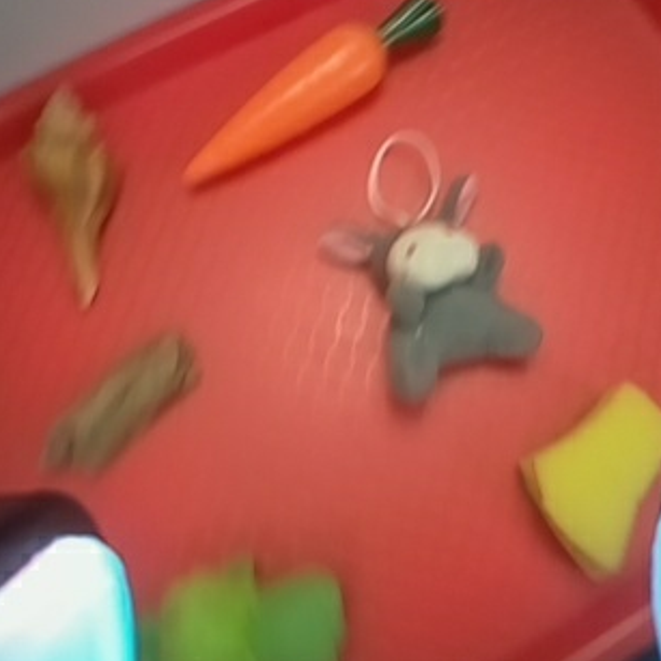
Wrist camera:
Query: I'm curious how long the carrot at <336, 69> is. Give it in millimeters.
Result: About 127 millimeters
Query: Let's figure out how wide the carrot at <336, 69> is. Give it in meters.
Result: About 0.026 meters
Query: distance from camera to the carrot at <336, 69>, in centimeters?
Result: About 28.4 centimeters
